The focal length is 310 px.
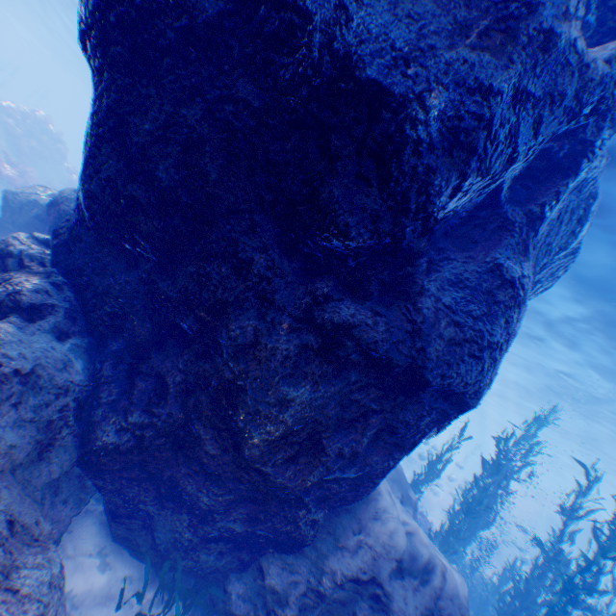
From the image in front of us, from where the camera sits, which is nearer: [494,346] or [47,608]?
[47,608]

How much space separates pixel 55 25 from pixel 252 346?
50.7 m

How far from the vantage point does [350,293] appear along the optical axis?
355cm

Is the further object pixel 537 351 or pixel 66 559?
pixel 537 351

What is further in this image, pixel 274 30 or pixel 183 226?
pixel 183 226

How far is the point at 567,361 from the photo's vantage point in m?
17.5

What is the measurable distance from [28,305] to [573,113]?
6.78 metres

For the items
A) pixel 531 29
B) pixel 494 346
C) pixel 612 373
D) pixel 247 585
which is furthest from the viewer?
pixel 612 373

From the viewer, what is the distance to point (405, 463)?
87.9 ft

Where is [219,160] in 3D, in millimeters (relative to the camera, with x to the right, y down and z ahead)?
(-914, -1533, 3195)

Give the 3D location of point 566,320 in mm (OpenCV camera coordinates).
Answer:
(12107, 564, 14430)

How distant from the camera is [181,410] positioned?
159 inches

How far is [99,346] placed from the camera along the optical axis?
178 inches

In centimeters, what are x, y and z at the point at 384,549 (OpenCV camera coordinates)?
(113, 357, 456)

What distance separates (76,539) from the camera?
442 cm

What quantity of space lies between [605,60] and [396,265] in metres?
3.02

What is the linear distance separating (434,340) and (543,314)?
1561 cm

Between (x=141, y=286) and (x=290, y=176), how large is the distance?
2.56 m

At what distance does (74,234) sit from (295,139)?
11.0 feet

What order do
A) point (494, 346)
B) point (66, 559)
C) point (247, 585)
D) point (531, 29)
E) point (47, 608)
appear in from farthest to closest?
point (247, 585), point (66, 559), point (494, 346), point (531, 29), point (47, 608)

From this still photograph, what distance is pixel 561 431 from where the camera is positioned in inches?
1126

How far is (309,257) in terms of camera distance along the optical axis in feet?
12.1

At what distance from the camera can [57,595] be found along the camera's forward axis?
2.69 metres
